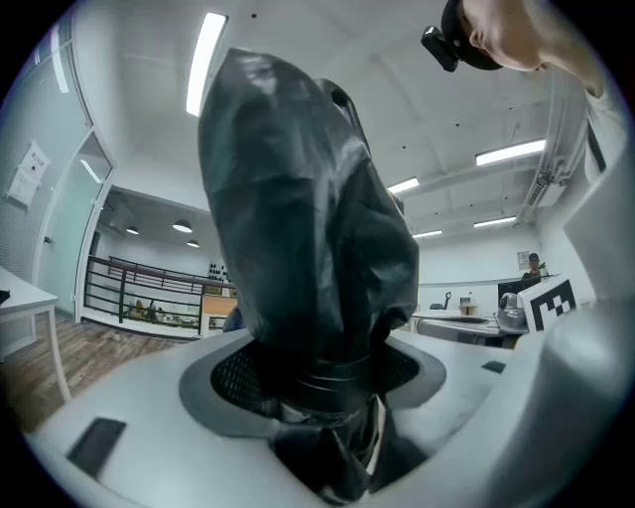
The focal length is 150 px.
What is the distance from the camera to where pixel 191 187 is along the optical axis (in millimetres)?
2119

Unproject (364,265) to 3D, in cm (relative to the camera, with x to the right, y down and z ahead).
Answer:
(2.3, 0.6, 7.1)

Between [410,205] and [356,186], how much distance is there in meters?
4.815

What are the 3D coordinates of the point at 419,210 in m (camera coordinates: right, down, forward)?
(3.066, -1.304, 3.926)

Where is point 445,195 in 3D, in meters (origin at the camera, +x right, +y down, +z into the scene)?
(3.331, -1.509, 3.040)

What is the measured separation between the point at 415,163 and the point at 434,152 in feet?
1.511

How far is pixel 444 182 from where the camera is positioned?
2.621m

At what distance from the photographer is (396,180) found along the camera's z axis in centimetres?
317.3

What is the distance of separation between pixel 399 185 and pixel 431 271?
4.345 metres

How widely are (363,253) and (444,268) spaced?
21.157ft

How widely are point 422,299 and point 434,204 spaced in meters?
3.517

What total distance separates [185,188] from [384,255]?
3325mm

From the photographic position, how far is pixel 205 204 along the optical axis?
2291 millimetres

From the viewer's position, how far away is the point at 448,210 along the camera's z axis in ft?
11.490

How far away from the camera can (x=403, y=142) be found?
7.243ft

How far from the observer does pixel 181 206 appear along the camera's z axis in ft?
6.822

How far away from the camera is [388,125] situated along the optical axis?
198.2cm

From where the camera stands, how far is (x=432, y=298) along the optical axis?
4657 millimetres

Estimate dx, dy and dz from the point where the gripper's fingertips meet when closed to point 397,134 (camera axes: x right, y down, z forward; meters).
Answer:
(1.436, -2.223, 1.984)
